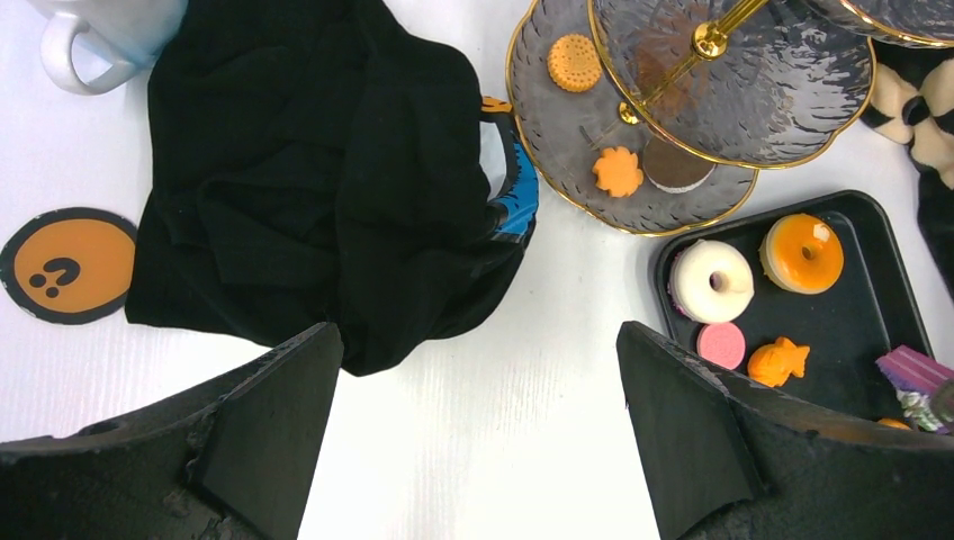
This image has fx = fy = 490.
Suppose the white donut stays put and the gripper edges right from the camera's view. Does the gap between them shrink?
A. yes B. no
A

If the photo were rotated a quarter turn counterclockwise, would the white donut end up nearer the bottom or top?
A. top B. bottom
A

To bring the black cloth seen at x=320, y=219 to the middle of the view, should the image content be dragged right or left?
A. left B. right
B

